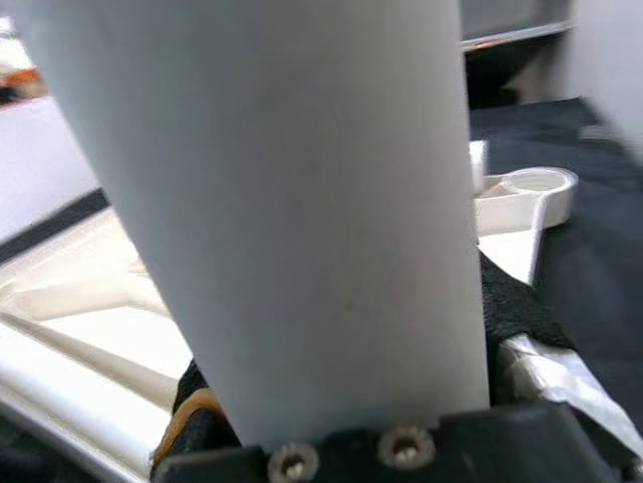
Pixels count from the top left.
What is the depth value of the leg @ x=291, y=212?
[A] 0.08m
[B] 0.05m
B

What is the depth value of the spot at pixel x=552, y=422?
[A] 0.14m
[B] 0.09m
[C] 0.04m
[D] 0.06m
D

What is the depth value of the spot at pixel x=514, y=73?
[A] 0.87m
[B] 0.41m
A

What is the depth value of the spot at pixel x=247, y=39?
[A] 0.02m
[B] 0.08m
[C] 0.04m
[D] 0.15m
C

